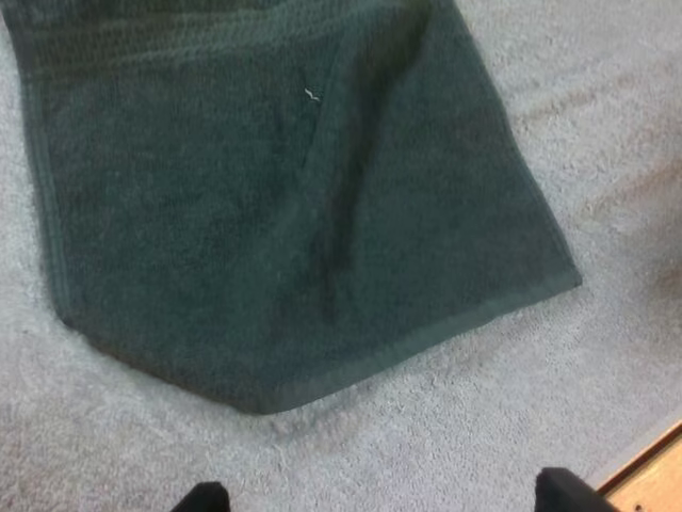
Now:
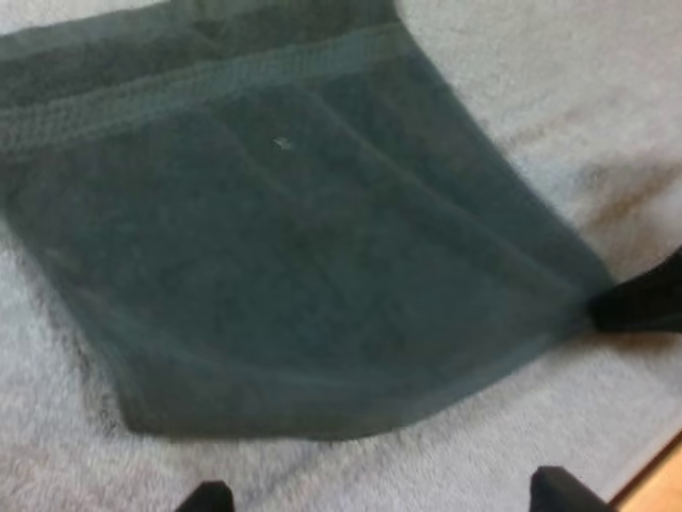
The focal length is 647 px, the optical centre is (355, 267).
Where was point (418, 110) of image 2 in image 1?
[465, 70]
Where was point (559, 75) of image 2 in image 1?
[615, 38]
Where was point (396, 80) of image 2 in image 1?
[445, 39]
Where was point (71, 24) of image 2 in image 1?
out of view
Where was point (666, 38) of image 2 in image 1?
out of view
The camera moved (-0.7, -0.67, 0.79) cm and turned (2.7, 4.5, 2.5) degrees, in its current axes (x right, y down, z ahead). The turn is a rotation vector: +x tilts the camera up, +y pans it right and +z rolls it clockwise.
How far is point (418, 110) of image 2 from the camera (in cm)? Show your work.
Match in image 1: (465, 70)
Lens distortion: small
Without the rotation = (465, 70) rotated by (-2.7, -4.5, -2.5) degrees = (404, 101)
Shift in x = 404 - 418 = -14 px
Pixels from centre = 404 - 355 = 49 px
Depth = (focal length × move right - pixels from centre × move ahead) / shift = (647 × (-0.7) - 49 × 0.79) / (-14) = (-452.9 - 38.71) / (-14) = -491.61 / (-14) = 35.1 cm
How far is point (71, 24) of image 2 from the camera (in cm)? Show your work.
Match in image 1: out of view, so can't triangulate
Depth ≈ 30.3 cm
